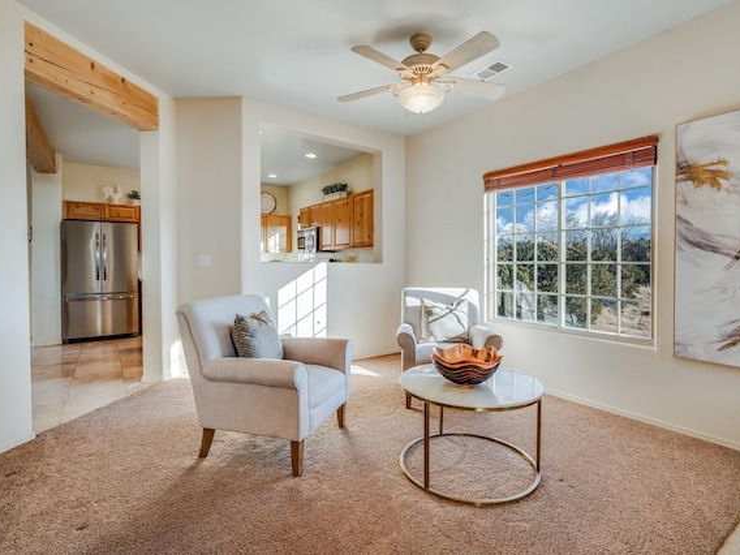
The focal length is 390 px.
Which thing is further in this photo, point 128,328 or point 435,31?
point 128,328

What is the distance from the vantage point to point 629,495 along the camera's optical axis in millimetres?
1850

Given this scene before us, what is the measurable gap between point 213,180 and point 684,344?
408cm

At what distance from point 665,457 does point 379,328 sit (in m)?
3.04

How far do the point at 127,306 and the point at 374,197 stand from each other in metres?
4.17

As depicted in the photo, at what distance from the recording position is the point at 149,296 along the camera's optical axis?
372 centimetres

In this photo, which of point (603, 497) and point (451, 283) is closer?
point (603, 497)

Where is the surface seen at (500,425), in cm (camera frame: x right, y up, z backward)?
(91, -103, -270)

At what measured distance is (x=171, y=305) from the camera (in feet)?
12.6

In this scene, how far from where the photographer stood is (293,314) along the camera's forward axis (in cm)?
416

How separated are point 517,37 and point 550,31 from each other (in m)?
0.21

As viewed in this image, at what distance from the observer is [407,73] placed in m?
2.54

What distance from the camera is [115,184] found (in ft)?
20.8

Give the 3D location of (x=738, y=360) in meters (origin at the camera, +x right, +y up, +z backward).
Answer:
(2.21, -0.50, -2.29)

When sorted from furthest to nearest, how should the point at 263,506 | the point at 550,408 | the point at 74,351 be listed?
the point at 74,351, the point at 550,408, the point at 263,506

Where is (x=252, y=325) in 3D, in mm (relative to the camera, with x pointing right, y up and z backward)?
(-701, -283, -2360)

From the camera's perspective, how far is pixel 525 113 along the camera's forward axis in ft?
11.4

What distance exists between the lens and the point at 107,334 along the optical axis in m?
5.88

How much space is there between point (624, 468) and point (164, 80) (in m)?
4.43

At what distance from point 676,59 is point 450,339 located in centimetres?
252

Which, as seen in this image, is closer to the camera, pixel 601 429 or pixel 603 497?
pixel 603 497

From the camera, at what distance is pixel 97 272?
19.0 feet

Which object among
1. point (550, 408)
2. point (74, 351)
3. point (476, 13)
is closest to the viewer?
point (476, 13)
